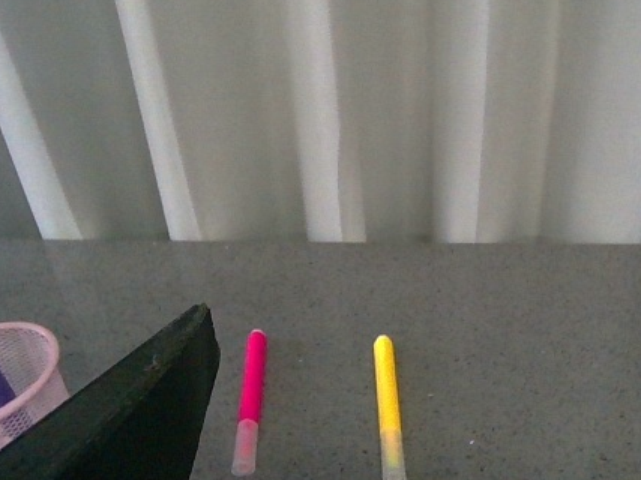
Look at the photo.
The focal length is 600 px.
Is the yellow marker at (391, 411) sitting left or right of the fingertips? left
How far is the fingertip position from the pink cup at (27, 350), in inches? 15.9 inches
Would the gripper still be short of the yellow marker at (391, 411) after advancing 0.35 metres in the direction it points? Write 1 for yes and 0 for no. 0
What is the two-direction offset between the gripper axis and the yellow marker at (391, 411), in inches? left 0.7 inches and down 11.3 inches
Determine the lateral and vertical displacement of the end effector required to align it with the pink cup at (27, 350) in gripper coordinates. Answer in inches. left 10.3 inches and down 8.7 inches
